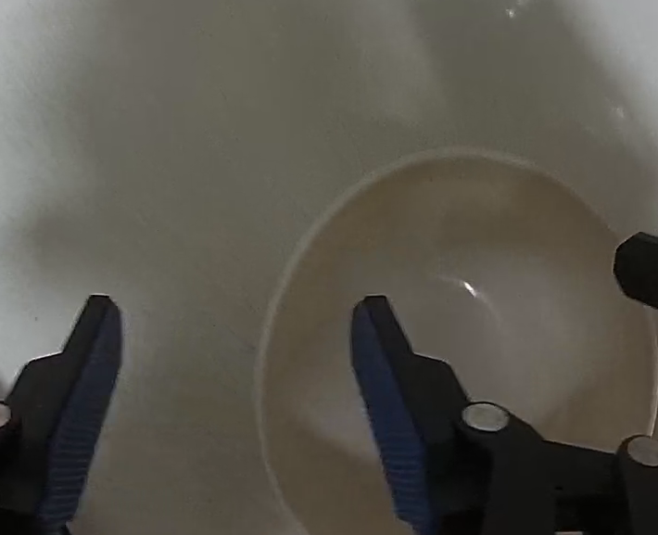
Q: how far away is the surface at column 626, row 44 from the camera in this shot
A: around 10.4 inches
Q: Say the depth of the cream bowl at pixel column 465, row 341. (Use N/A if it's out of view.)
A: around 7.6 inches
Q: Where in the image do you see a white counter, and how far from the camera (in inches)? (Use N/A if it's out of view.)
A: column 243, row 53, 7.8 inches
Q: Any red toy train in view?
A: no
